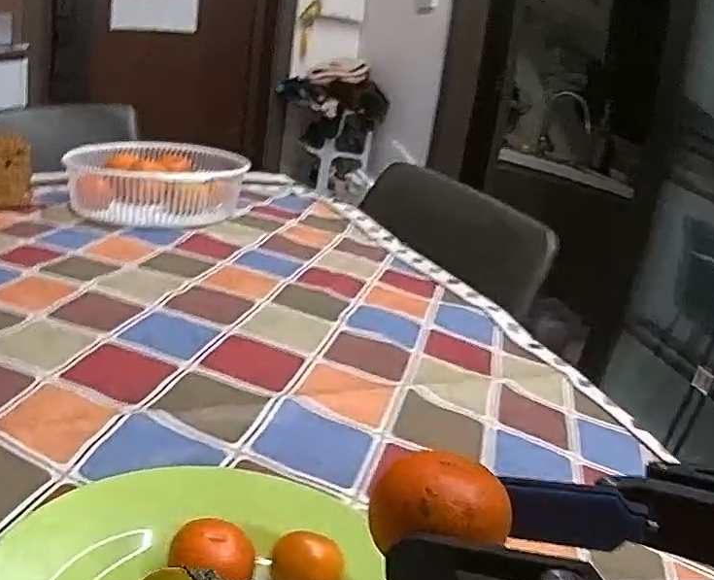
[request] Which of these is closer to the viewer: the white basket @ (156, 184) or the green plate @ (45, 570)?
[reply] The green plate is closest.
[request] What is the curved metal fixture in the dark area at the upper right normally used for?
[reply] It looks like a tap, which is used for running water into a sink.
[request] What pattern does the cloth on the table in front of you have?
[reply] Multicoloured checks separated by white lines
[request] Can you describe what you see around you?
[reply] I'm over a dining table covered with a colourful cloth, and my gripper is at a reddish-orange fruit beside a green plate holding more fruit. A white slotted basket with more orange fruit sits further back on the table. Grey chairs stand around it, with a brown door and a dark area with a tap in the background.
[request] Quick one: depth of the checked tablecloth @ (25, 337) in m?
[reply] Approximately 0.42 metres.
